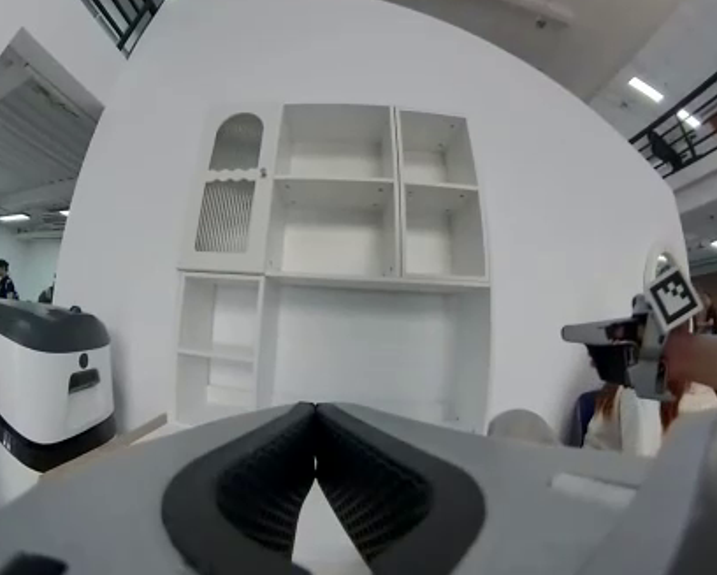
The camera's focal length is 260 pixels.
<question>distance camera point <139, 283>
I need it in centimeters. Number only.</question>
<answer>93.8</answer>
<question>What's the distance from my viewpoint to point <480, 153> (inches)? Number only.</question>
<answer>45.8</answer>
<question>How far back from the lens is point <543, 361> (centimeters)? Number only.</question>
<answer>108.8</answer>
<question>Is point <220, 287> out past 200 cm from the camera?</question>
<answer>No.</answer>
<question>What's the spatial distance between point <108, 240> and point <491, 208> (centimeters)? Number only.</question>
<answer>183.5</answer>
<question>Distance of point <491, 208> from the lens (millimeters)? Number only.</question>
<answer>1135</answer>
